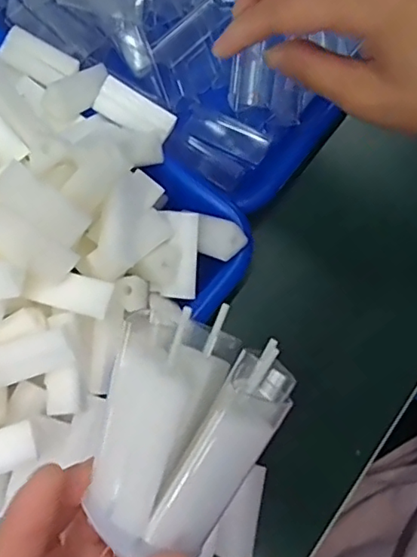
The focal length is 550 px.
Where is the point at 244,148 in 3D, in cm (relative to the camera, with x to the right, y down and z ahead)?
(2.2, -8.1, 34.0)

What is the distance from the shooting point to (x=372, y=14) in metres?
0.210

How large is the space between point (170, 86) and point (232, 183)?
73mm

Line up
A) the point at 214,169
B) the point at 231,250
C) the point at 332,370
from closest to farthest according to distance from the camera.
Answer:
the point at 231,250, the point at 214,169, the point at 332,370

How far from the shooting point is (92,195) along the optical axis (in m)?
0.256

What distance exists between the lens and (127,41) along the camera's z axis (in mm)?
340

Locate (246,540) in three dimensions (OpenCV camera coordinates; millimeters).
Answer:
(18, 131, 299)

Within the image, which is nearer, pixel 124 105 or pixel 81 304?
pixel 81 304

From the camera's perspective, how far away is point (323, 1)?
0.215m

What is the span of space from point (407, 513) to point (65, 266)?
0.265 metres

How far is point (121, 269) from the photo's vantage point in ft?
0.893

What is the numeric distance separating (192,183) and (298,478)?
17.1 centimetres

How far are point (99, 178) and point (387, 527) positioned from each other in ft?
0.915

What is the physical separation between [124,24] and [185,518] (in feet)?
0.958

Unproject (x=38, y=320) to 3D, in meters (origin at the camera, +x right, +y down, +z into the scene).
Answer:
(-0.081, 0.019, 0.262)

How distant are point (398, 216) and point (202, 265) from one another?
152mm

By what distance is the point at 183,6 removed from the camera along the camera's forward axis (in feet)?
1.110

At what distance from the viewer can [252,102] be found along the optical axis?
34.3 centimetres

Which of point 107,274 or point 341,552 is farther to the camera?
point 341,552

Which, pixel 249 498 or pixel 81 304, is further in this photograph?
pixel 249 498

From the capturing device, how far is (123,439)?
166 mm

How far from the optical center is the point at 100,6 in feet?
1.099

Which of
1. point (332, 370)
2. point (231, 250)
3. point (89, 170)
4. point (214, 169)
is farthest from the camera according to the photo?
point (332, 370)
